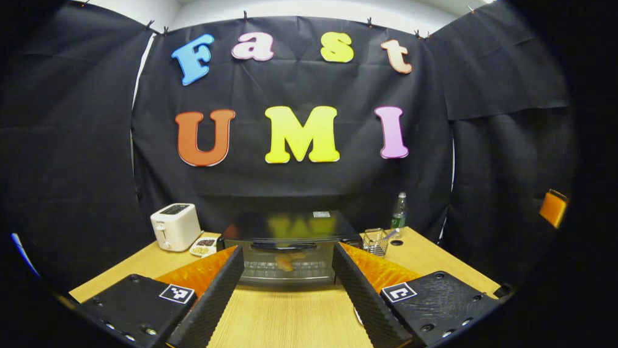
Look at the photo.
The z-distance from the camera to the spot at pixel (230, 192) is 0.801 metres.
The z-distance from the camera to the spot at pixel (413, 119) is 0.859 metres.
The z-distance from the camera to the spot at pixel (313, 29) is 0.771 metres.
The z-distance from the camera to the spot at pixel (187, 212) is 0.602 metres.
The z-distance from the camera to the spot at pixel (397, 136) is 0.855 metres.
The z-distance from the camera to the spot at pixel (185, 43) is 0.669 metres.
